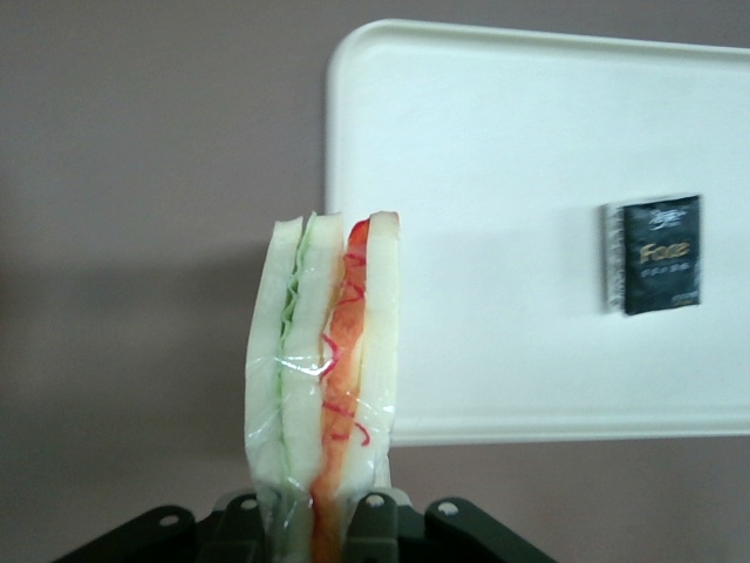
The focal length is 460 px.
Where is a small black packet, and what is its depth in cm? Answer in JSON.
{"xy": [656, 255], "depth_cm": 30.6}
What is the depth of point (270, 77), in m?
0.28
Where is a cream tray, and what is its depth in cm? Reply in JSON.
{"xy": [492, 141], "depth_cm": 29.7}
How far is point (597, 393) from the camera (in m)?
0.33
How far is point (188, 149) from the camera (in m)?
0.28
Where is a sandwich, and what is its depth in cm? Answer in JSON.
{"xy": [325, 375], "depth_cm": 11.9}
